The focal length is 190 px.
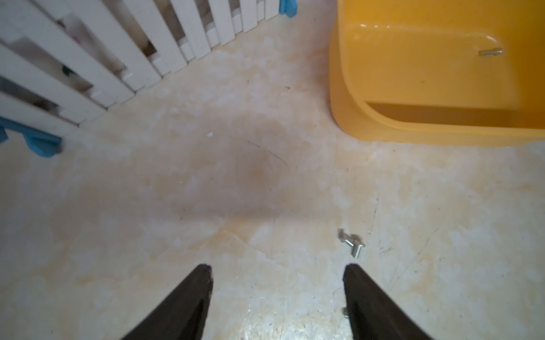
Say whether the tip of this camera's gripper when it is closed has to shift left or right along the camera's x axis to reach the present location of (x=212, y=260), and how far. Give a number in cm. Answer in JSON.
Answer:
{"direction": "left", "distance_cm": 6.0}

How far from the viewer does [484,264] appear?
194 millimetres

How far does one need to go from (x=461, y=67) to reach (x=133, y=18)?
34.8 cm

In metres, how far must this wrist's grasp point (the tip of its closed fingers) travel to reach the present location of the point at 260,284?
0.101

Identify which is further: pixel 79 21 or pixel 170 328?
pixel 79 21

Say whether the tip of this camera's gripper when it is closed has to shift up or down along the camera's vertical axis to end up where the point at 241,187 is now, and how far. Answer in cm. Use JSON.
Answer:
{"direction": "up", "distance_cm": 3.1}

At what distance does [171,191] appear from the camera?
0.191m

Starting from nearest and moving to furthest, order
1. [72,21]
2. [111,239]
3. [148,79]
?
[72,21]
[111,239]
[148,79]

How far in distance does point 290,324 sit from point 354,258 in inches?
3.27

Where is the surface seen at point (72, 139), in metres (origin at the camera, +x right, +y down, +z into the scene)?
(-0.207, -0.027, 0.194)

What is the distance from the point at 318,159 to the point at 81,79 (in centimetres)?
22.8

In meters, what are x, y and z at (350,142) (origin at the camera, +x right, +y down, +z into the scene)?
(0.082, -0.026, 0.210)

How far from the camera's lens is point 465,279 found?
7.50 inches

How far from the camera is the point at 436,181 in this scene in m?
0.207

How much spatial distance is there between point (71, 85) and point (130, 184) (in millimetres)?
90

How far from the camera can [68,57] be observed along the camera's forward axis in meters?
0.145

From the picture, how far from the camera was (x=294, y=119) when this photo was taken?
0.211m

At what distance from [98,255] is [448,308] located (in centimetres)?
33.6

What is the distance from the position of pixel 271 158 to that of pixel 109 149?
165 millimetres

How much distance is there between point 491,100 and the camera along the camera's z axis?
22.5cm

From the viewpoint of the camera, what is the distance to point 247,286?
0.179 m

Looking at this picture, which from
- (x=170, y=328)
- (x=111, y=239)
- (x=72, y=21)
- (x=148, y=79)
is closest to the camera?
(x=170, y=328)

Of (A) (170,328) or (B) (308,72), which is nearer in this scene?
(A) (170,328)

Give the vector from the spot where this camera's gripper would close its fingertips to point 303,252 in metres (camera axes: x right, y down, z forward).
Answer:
(0.027, 0.027, 0.092)

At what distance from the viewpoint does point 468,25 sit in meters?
0.230

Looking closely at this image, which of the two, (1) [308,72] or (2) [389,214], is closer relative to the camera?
(2) [389,214]

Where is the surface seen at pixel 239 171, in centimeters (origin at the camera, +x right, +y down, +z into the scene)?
(-3.7, 0.4, 19.8)
